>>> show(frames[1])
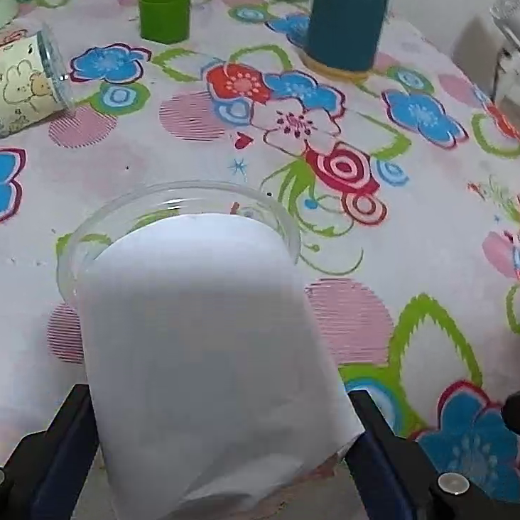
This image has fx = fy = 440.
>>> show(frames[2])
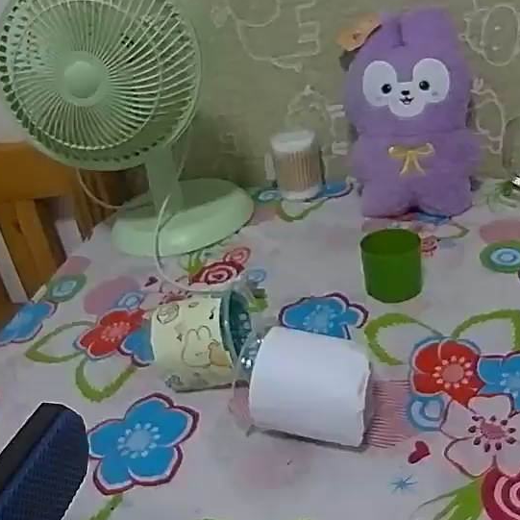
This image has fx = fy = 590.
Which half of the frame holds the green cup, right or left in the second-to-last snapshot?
Left.
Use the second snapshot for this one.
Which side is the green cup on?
Right.
